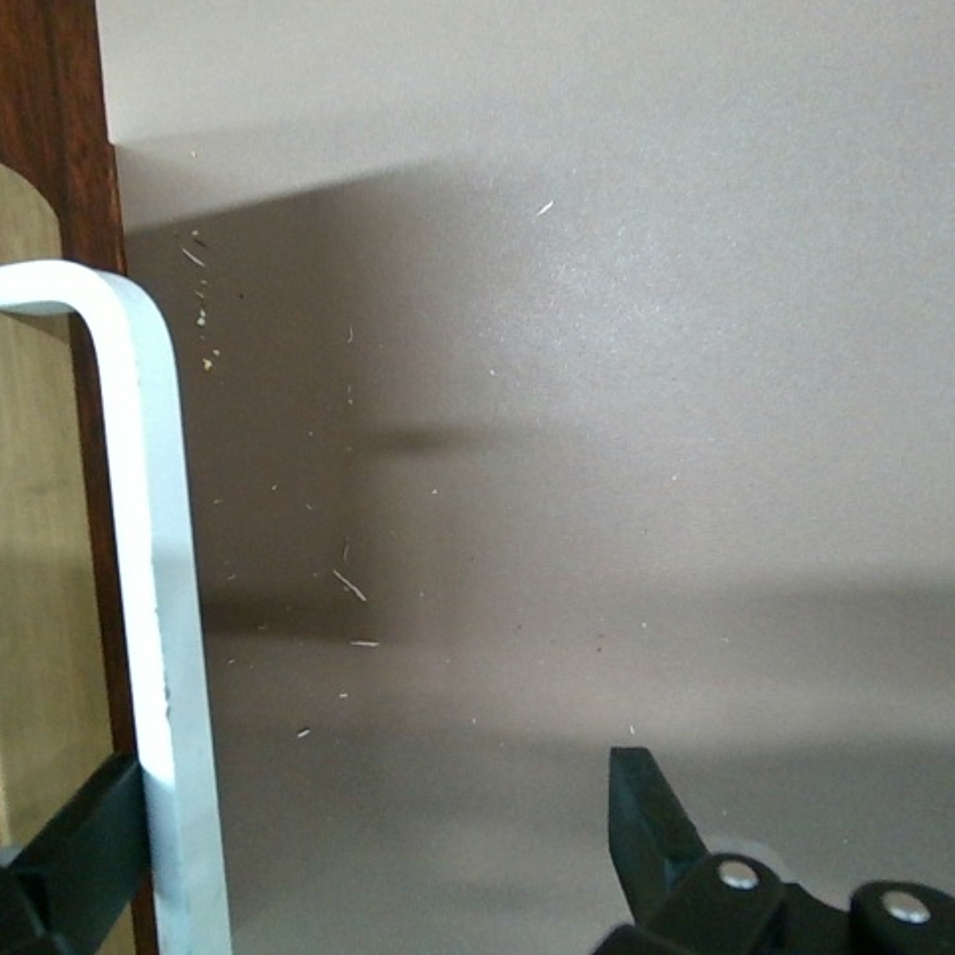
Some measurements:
Question: vertical offset, wrist-cam image, gripper line to the handle bar at (x=168, y=637)
(Unit: cm) A rough figure will do. Count down as positive.
Answer: -4

Question: distance left right from fingers to the handle bar at (x=168, y=637), in cm? A rough figure will do. Count right as positive.
Answer: -4

